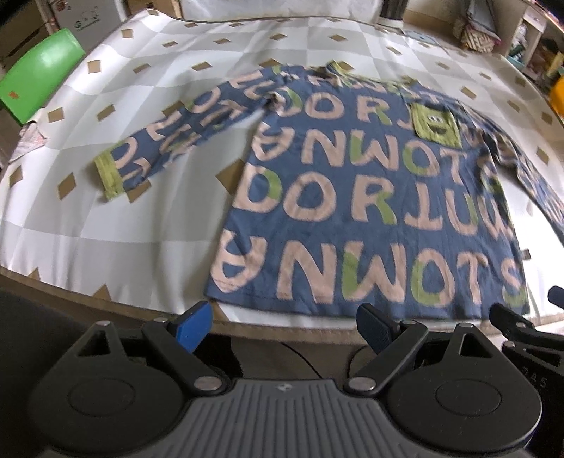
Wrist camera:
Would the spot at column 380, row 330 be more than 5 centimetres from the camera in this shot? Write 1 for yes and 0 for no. 1
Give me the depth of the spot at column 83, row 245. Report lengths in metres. The spot at column 83, row 245 sits about 0.318 metres away.
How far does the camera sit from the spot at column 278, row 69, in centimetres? Around 45.5 centimetres.
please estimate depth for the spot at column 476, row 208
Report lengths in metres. 0.309 metres.
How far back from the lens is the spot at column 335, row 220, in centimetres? I'd say 30.5 centimetres.
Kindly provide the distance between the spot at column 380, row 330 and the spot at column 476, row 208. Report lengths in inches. roughly 12.8 inches
